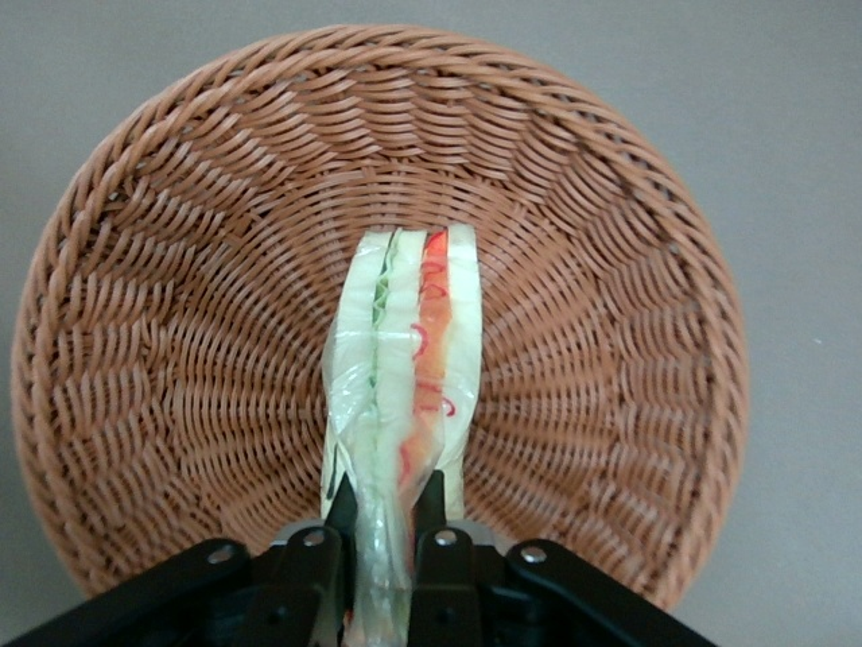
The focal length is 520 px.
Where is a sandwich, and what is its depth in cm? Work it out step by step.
Pixel: (404, 379)
Opposite edges: (326, 433), (467, 436)
Apparent size = √((467 − 326)² + (436 − 433)²) = 141 px
True size ≈ 4.3 cm
Distance from the camera = focal length × true size ÷ apparent size = 520 × 4.3 ÷ 141 = 15.9 cm
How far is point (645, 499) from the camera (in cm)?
22.9
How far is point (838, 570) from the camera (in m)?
0.27
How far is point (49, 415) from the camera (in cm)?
21.1
